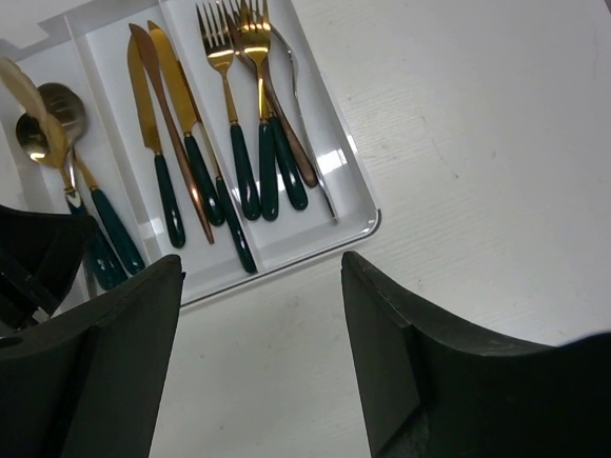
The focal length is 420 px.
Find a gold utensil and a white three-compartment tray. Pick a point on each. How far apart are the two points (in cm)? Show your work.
Gold utensil: at (218, 47), depth ≈ 36.1 cm
White three-compartment tray: at (80, 55), depth ≈ 36.8 cm
Gap in the image plane ≈ 12.4 cm
Depth gap = 36.8 − 36.1 = 0.7 cm
Total distance = √(gap in the image plane² + depth gap²) = √(12.4² + 0.7²) = 12.4 cm
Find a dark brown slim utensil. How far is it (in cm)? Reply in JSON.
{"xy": [143, 41], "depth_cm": 36.8}
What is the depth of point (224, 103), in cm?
36.3
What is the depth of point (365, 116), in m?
0.36
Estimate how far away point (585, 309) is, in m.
0.34
